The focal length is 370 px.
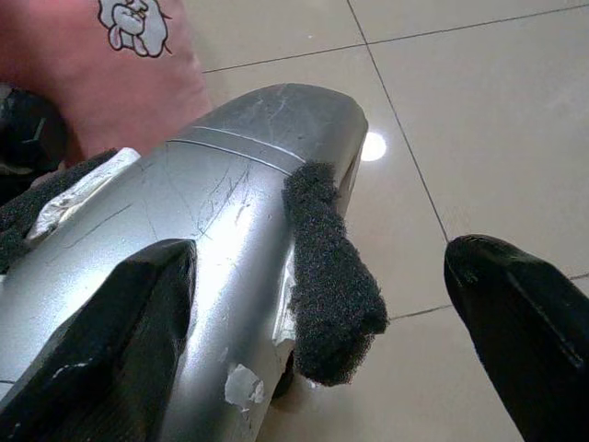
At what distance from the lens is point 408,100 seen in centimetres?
72.4

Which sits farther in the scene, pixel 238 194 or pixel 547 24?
pixel 547 24

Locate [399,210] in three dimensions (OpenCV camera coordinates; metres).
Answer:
(0.178, -0.015, 0.620)

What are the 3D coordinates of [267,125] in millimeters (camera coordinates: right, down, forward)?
(-12, -45, 177)

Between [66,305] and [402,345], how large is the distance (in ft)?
1.634

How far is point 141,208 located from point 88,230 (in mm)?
17

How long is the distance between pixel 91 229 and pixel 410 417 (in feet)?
1.625

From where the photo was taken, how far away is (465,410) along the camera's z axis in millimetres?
482

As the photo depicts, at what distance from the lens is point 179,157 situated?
0.147 metres

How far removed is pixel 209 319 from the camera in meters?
0.101

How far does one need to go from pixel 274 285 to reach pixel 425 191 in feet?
1.875

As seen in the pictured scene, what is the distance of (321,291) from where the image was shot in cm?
11.2

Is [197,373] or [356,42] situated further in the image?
[356,42]

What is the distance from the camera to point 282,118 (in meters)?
0.185

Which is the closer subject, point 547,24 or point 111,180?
point 111,180

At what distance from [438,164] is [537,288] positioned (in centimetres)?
63.3

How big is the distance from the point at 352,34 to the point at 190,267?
2.803 feet

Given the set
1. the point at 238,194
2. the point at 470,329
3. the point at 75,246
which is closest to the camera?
the point at 470,329

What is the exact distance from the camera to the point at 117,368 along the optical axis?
0.061 m

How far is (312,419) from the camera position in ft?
1.634

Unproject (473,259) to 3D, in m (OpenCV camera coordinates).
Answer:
(0.043, 0.009, 0.088)

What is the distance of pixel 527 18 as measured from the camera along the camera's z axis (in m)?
0.809

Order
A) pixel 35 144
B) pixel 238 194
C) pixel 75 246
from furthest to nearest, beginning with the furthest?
pixel 35 144, pixel 238 194, pixel 75 246
